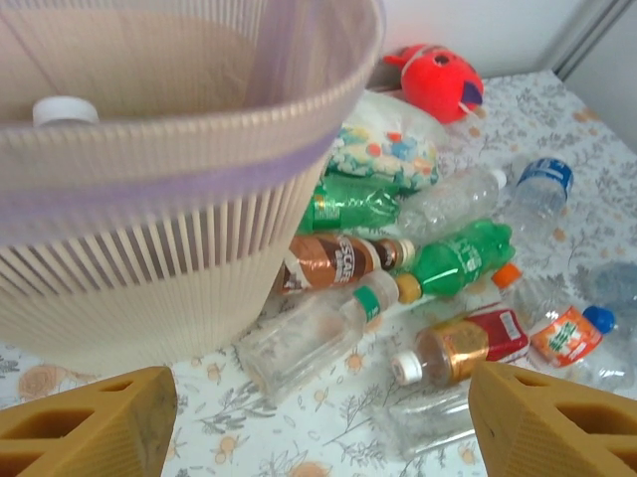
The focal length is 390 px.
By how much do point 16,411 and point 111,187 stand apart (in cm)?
6.6

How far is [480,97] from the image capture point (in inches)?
20.61

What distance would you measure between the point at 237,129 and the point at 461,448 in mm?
375

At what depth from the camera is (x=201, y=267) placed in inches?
7.60

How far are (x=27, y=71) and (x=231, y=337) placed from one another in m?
0.260

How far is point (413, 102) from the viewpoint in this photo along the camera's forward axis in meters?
0.564

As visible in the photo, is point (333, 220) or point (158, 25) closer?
point (158, 25)

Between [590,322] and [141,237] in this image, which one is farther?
[590,322]

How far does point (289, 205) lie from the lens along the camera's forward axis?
0.186 metres

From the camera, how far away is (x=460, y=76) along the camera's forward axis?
1.731 ft

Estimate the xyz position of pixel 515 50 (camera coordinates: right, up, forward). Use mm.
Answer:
(399, 375, 770)

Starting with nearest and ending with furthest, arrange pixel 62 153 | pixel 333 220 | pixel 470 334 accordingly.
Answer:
pixel 62 153
pixel 470 334
pixel 333 220

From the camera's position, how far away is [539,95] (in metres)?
0.720

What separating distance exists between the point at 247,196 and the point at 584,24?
895mm

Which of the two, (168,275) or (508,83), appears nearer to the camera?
(168,275)

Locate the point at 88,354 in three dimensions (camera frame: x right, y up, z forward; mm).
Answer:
(-152, -78, 261)

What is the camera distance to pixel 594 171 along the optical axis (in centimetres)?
63.3

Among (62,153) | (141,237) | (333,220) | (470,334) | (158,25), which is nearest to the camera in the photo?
(62,153)

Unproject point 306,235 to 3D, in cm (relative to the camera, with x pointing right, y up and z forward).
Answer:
(-0.8, 0.4, 39.4)

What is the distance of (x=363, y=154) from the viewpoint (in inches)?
18.35

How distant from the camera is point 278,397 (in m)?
0.350

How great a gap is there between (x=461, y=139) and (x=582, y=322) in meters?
0.321

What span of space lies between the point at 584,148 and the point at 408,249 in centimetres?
45.2
